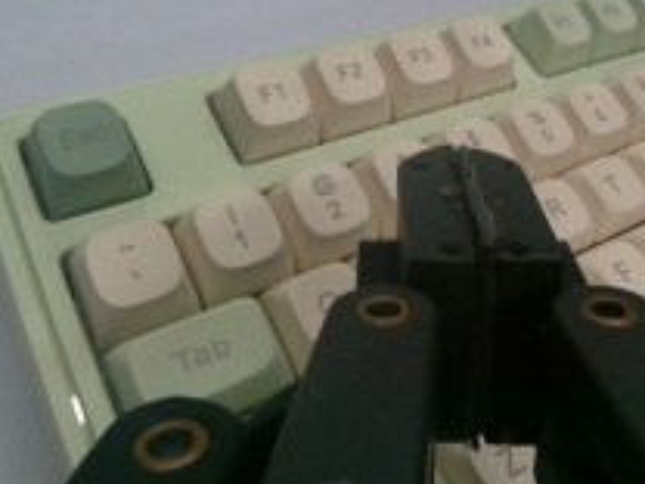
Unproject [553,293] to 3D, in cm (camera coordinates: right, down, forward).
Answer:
(2.7, 0.6, 7.6)

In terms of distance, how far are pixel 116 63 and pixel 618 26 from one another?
140 millimetres

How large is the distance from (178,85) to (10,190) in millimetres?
40

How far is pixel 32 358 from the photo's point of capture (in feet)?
0.38

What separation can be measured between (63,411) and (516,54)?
5.29 inches

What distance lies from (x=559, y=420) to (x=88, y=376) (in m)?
0.07

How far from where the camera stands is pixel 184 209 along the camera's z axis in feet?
0.43

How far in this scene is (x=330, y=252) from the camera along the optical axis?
5.07 inches

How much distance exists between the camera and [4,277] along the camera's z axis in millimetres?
122

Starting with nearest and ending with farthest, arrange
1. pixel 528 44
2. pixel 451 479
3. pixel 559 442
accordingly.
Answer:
1. pixel 559 442
2. pixel 451 479
3. pixel 528 44

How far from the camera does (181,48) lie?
0.648 ft

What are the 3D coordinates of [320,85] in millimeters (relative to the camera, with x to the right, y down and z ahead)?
(0, -34, 143)

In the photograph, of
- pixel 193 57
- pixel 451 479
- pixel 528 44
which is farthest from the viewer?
pixel 193 57

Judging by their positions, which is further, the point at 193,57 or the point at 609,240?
the point at 193,57

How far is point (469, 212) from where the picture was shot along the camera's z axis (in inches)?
3.32

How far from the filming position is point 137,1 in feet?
0.68

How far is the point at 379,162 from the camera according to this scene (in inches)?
5.33

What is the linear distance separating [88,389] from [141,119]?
0.06 m

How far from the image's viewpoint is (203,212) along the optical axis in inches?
4.83

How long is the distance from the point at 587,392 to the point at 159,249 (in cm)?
7.7

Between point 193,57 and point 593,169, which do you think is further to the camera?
point 193,57

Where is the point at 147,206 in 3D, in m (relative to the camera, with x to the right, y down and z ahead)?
(-0.033, -0.007, 0.131)

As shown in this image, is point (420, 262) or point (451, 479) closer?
point (420, 262)
